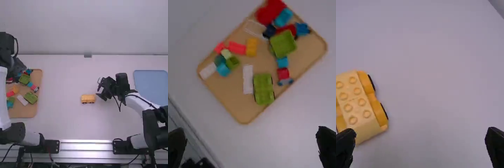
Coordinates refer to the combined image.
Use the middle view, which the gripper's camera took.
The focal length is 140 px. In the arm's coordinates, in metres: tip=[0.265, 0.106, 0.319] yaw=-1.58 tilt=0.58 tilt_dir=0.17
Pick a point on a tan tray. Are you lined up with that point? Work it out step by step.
Tan tray: at (241, 117)
Where the gripper would land: (264, 107)
Gap right in the picture ≈ -0.077 m
Gap up in the picture ≈ -0.033 m
Picture right, in the arm's axes = (cos(yaw), sin(yaw)) = (cos(-1.58), sin(-1.58)) = (-0.009, -1.000)
Picture up, in the arm's axes = (-sin(yaw), cos(yaw)) = (1.000, -0.009)
Move = gap right × picture right + gap up × picture up = -0.077 × (-0.009, -1.000) + (-0.033) × (1.000, -0.009) = (-0.032, 0.077) m
Target = tip + move = (0.265, 0.106) + (-0.032, 0.077) = (0.233, 0.183) m
Distance to move = √((-0.032)² + 0.077²) = 0.083 m
Lined up (within 0.02 m)? 0.083 ≥ 0.02, so no
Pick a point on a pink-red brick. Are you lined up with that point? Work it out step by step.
Pink-red brick: at (237, 48)
Where the gripper would land: (264, 107)
Gap right in the picture ≈ -0.086 m
Gap up in the picture ≈ 0.197 m
Picture right, in the arm's axes = (cos(yaw), sin(yaw)) = (cos(-1.58), sin(-1.58)) = (-0.009, -1.000)
Picture up, in the arm's axes = (-sin(yaw), cos(yaw)) = (1.000, -0.009)
Move = gap right × picture right + gap up × picture up = -0.086 × (-0.009, -1.000) + 0.197 × (1.000, -0.009) = (0.198, 0.084) m
Target = tip + move = (0.265, 0.106) + (0.198, 0.084) = (0.463, 0.190) m
Distance to move = √(0.198² + 0.084²) = 0.215 m
Lined up (within 0.02 m)? 0.215 ≥ 0.02, so no
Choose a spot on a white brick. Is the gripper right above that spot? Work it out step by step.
White brick: at (248, 79)
Where the gripper would land: (264, 107)
Gap right in the picture ≈ -0.051 m
Gap up in the picture ≈ 0.092 m
Picture right, in the arm's axes = (cos(yaw), sin(yaw)) = (cos(-1.58), sin(-1.58)) = (-0.009, -1.000)
Picture up, in the arm's axes = (-sin(yaw), cos(yaw)) = (1.000, -0.009)
Move = gap right × picture right + gap up × picture up = -0.051 × (-0.009, -1.000) + 0.092 × (1.000, -0.009) = (0.092, 0.050) m
Target = tip + move = (0.265, 0.106) + (0.092, 0.050) = (0.357, 0.156) m
Distance to move = √(0.092² + 0.050²) = 0.105 m
Lined up (within 0.02 m)? 0.105 ≥ 0.02, so no
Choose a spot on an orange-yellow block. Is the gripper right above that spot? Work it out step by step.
Orange-yellow block: at (251, 47)
Where the gripper would land: (264, 107)
Gap right in the picture ≈ -0.036 m
Gap up in the picture ≈ 0.194 m
Picture right, in the arm's axes = (cos(yaw), sin(yaw)) = (cos(-1.58), sin(-1.58)) = (-0.009, -1.000)
Picture up, in the arm's axes = (-sin(yaw), cos(yaw)) = (1.000, -0.009)
Move = gap right × picture right + gap up × picture up = -0.036 × (-0.009, -1.000) + 0.194 × (1.000, -0.009) = (0.194, 0.034) m
Target = tip + move = (0.265, 0.106) + (0.194, 0.034) = (0.459, 0.140) m
Distance to move = √(0.194² + 0.034²) = 0.197 m
Lined up (within 0.02 m)? 0.197 ≥ 0.02, so no
